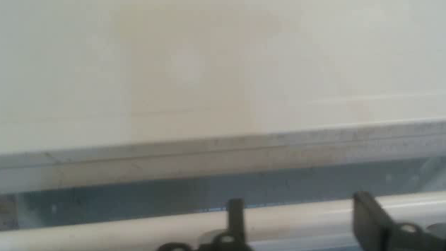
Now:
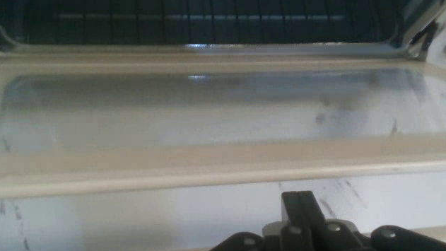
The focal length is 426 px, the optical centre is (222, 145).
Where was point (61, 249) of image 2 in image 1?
out of view
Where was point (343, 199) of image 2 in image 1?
out of view
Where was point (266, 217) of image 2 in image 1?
out of view
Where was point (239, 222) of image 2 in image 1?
out of view
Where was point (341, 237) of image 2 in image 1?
on the gripper
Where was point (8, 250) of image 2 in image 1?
out of view
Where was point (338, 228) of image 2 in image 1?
on the gripper
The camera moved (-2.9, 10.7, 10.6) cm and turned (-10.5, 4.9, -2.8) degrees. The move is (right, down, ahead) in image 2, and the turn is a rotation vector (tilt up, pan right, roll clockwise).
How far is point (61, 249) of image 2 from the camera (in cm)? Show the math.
In image 1: out of view, so can't triangulate
Depth: about 36.2 cm
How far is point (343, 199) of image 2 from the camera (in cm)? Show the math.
In image 1: out of view, so can't triangulate
Depth: about 40.6 cm
